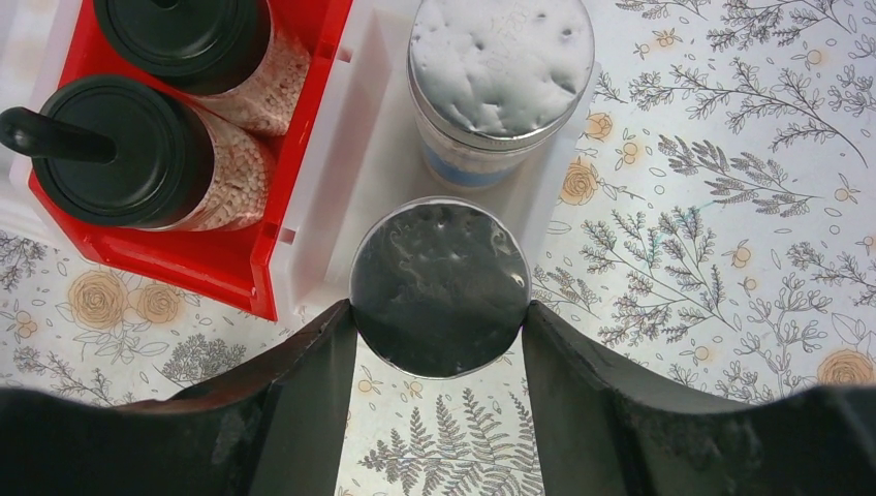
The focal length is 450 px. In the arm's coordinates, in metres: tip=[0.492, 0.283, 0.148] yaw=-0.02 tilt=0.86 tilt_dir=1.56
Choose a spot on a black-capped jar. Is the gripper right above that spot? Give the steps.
Black-capped jar: pixel (184, 181)
Spot straight below the gripper: (439, 307)
Gap right in the image ≈ -0.106 m
Gap up in the image ≈ 0.049 m
Image right, in the arm's axes = (cos(yaw), sin(yaw)) = (cos(-0.02), sin(-0.02)) = (1.000, -0.020)
Image up, in the arm's axes = (-sin(yaw), cos(yaw)) = (0.020, 1.000)
Move = gap right · image right + gap up · image up = -0.106 · (1.000, -0.020) + 0.049 · (0.020, 1.000) = (-0.105, 0.051) m
New position = tip + move = (0.492, 0.283) + (-0.105, 0.051) = (0.387, 0.334) m
Length of the move = √((-0.105)² + 0.051²) = 0.117 m
Lined up (within 0.02 m)? 0.117 ≥ 0.02, so no
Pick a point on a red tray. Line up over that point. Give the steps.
Red tray: pixel (208, 262)
Spot straight below the gripper: (439, 307)
Gap right in the image ≈ -0.133 m
Gap up in the image ≈ 0.012 m
Image right, in the arm's axes = (cos(yaw), sin(yaw)) = (cos(-0.02), sin(-0.02)) = (1.000, -0.020)
Image up, in the arm's axes = (-sin(yaw), cos(yaw)) = (0.020, 1.000)
Move = gap right · image right + gap up · image up = -0.133 · (1.000, -0.020) + 0.012 · (0.020, 1.000) = (-0.133, 0.015) m
New position = tip + move = (0.492, 0.283) + (-0.133, 0.015) = (0.359, 0.298) m
Length of the move = √((-0.133)² + 0.015²) = 0.134 m
Already lined up (within 0.02 m)? 0.134 ≥ 0.02, so no
